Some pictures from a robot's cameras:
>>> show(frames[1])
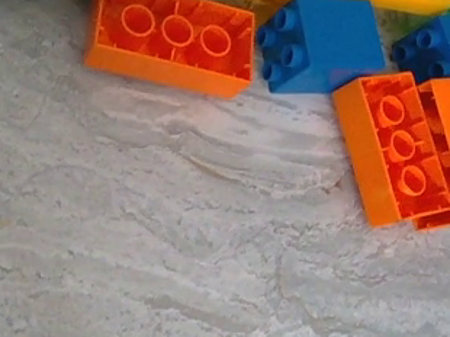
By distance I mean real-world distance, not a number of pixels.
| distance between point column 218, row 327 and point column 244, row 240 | 36 mm |
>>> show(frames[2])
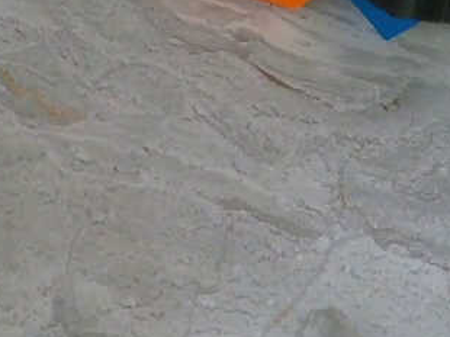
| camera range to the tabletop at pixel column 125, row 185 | 197 mm |
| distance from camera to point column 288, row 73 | 240 mm |
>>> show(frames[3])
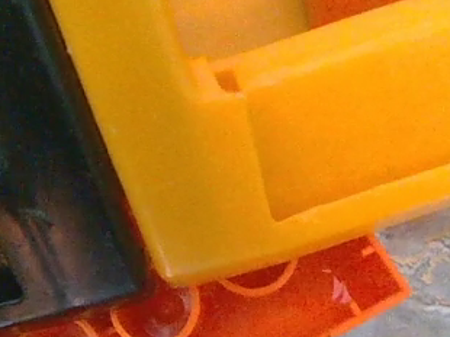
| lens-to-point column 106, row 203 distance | 62 mm |
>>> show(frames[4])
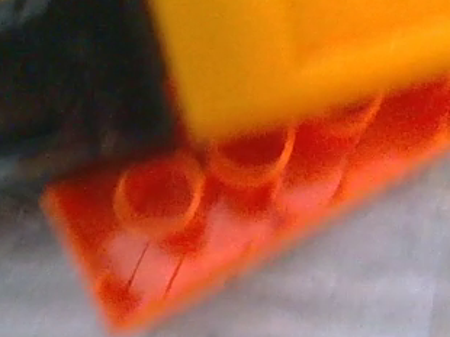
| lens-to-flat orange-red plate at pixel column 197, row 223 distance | 86 mm |
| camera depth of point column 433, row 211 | 105 mm |
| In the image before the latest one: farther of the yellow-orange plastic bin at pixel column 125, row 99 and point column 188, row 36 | point column 188, row 36 |
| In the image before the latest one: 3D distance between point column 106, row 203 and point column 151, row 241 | 7 mm |
